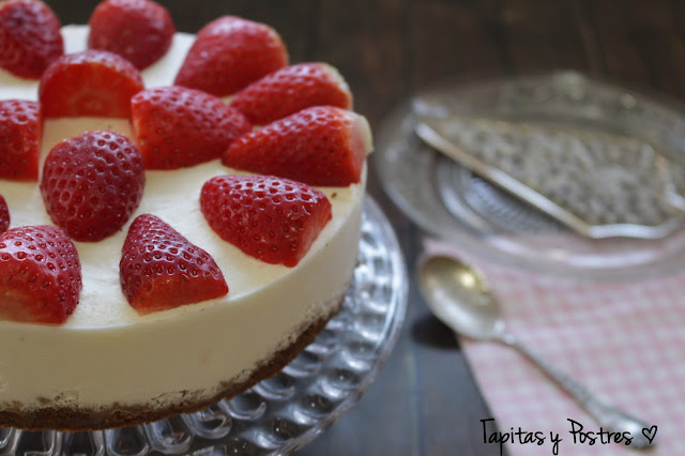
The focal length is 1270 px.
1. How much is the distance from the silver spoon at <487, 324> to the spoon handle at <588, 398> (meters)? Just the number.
0.052
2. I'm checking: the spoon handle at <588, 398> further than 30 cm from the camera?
yes
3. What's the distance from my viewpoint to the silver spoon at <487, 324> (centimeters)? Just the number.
50.2
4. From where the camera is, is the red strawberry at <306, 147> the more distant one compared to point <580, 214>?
no
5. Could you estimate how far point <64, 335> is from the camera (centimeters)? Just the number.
37.7
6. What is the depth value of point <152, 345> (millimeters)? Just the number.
386
